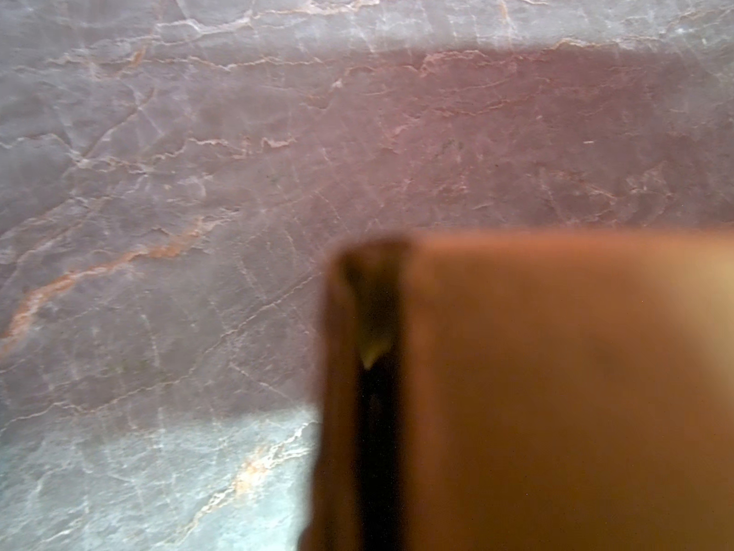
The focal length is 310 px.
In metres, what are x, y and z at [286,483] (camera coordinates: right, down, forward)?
(-0.035, 0.084, 0.136)

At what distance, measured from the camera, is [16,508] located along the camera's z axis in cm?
12.4

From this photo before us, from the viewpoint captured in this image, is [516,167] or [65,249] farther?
[516,167]

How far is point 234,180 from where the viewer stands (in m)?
0.149

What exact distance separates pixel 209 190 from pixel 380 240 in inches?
3.29

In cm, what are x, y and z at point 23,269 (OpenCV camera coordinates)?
(-14.6, -0.2, 13.4)

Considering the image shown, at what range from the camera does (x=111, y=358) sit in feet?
0.440

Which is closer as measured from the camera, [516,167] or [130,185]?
[130,185]

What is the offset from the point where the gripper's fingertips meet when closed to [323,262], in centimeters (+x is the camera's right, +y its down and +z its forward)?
(-2.2, -5.6, 5.5)

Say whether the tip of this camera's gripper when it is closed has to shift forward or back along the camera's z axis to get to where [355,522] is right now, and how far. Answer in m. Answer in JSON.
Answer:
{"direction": "back", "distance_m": 0.031}

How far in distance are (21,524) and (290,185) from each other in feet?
0.544

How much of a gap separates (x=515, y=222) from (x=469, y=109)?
0.063 metres

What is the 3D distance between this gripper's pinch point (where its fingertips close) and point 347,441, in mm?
53

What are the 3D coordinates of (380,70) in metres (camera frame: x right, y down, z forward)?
(0.007, -0.101, 0.164)

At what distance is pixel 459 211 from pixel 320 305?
84 mm

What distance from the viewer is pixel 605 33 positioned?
18.4 cm

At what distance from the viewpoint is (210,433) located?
0.135 meters

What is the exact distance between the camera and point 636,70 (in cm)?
18.4

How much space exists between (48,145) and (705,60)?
1.203 ft

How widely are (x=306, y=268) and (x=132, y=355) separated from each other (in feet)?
0.265

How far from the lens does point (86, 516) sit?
0.127 meters

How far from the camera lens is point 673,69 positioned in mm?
187

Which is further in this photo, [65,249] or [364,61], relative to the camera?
[364,61]

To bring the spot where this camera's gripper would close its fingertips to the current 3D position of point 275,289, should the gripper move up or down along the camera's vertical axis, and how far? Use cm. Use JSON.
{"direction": "up", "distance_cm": 4.4}

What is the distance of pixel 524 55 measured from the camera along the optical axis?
0.175 m
